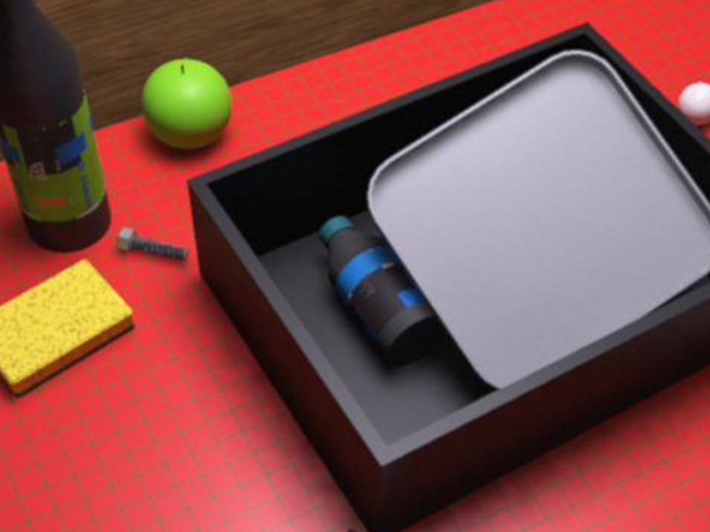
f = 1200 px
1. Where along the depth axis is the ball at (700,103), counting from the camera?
45.5 inches.
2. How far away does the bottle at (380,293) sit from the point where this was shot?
38.2 inches.
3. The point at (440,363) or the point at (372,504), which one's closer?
The point at (372,504).
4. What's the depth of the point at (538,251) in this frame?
38.2 inches.
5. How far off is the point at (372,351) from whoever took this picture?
39.4 inches.
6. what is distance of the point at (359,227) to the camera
42.8 inches.
